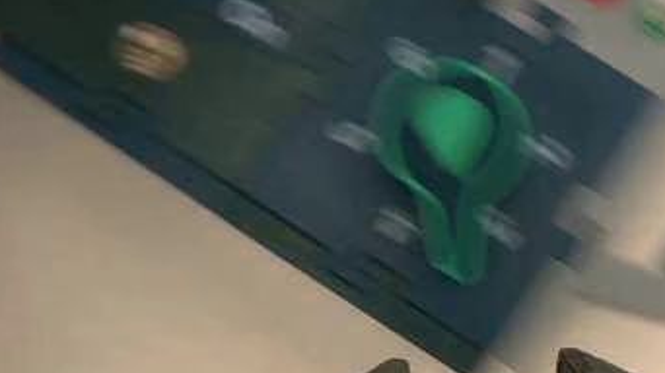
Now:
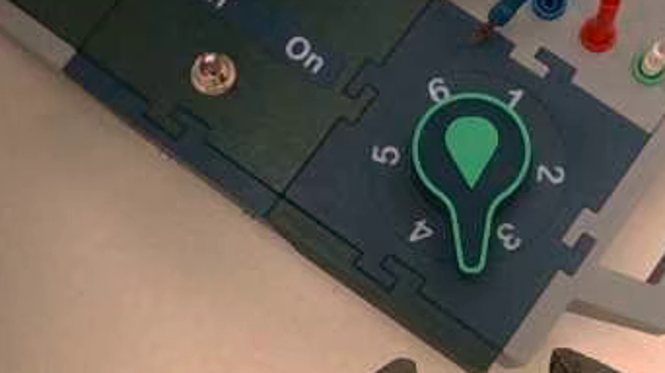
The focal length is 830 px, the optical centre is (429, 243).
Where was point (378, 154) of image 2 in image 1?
[342, 135]
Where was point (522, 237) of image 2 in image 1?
[511, 224]
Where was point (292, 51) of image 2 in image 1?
[238, 17]
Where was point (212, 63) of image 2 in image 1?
[144, 36]
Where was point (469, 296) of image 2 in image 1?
[451, 293]
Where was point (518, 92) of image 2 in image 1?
[505, 55]
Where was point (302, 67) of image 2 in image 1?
[251, 36]
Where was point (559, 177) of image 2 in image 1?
[562, 157]
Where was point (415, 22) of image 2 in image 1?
out of view
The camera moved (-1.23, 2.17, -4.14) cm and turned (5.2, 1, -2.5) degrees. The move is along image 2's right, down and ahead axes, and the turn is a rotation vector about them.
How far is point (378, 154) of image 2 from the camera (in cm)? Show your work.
Same point in image 1: (342, 135)
Lens distortion: small
Corrected for the turn = (342, 135) rotated by (-5.2, -1, 2.5) degrees = (331, 207)
Parallax in y = 207 − 154 = 53 px
Pixels from centre = 207 − 243 = -36 px
Depth = (focal length × move down − pixels from centre × move ahead) / parallax = (830 × 2.17 − (-36) × (-4.14)) / 53 = (1801.1 − 149.04) / 53 = 1652.06 / 53 = 31.2 cm
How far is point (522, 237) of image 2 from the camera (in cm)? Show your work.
Same point in image 1: (511, 224)
Lens distortion: small
Corrected for the turn = (511, 224) rotated by (-5.2, -1, 2.5) degrees = (496, 303)
Parallax in y = 303 − 237 = 66 px
Pixels from centre = 303 − 243 = 60 px
Depth = (focal length × move down − pixels from centre × move ahead) / parallax = (830 × 2.17 − 60 × (-4.14)) / 66 = (1801.1 − (-248.4)) / 66 = 2049.5 / 66 = 31.1 cm
